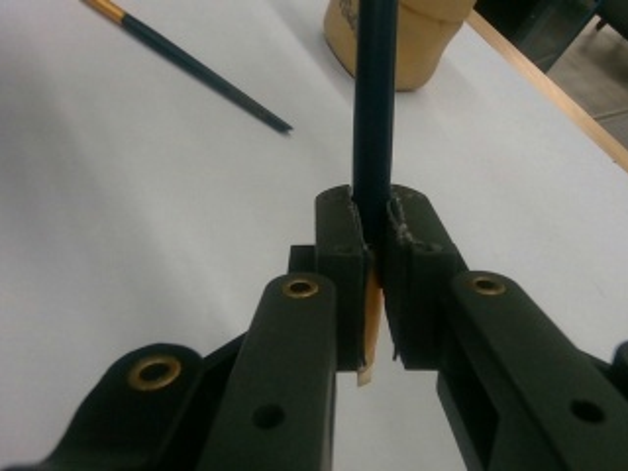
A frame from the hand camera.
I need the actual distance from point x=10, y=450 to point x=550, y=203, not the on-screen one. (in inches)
11.7 in
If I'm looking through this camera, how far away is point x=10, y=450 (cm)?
11.9 cm
